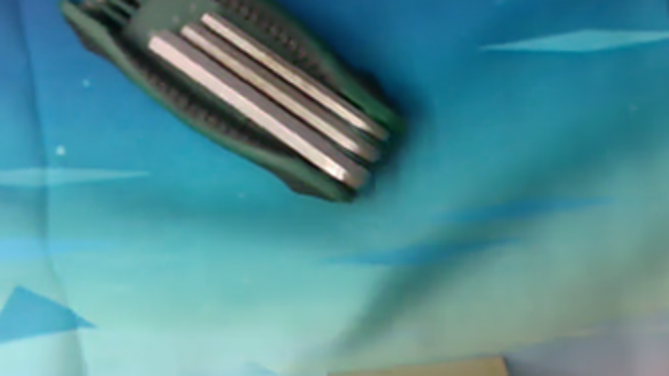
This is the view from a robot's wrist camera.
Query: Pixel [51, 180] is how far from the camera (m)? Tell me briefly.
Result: The camera sees pixel [51, 180] at a depth of 0.314 m.
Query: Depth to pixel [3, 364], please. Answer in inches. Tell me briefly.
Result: The camera sees pixel [3, 364] at a depth of 12.4 in.
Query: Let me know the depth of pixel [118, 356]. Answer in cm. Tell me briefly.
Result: Along the camera's viewing axis, pixel [118, 356] is 31.1 cm out.
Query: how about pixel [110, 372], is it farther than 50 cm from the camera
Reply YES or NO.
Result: NO
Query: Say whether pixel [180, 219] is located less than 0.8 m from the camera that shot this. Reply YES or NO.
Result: YES
